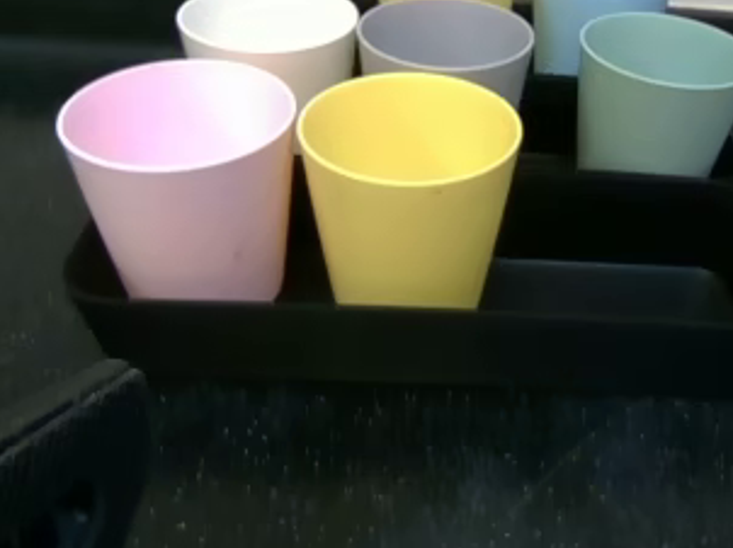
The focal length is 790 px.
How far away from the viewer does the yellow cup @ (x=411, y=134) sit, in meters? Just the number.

0.296

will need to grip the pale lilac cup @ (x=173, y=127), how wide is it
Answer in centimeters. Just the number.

6.5

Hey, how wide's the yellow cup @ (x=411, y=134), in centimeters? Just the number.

6.3

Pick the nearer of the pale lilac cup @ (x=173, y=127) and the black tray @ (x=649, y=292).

pale lilac cup

